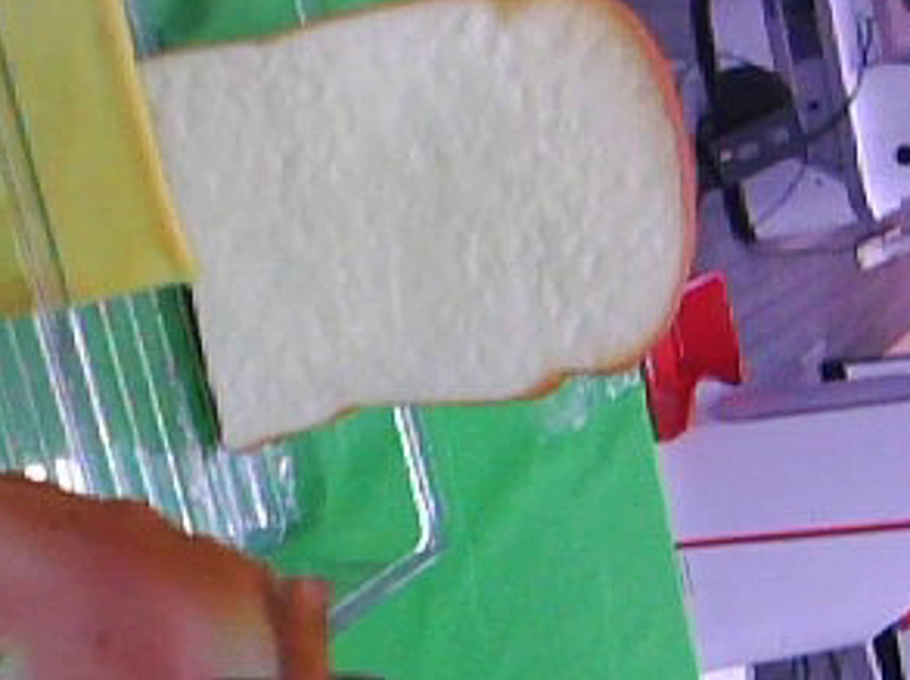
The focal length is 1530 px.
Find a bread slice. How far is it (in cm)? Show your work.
Location: (433, 190)
Edges: (392, 3), (478, 397)
Apparent span = √((478 − 392)² + (397 − 3)²) = 403 px
Real span ≈ 9.8 cm
Distance = focal length × real span ÷ apparent span = 1530 × 9.8 ÷ 403 = 37.2 cm
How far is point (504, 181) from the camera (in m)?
0.367
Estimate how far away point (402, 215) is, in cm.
37.9
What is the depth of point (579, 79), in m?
0.356
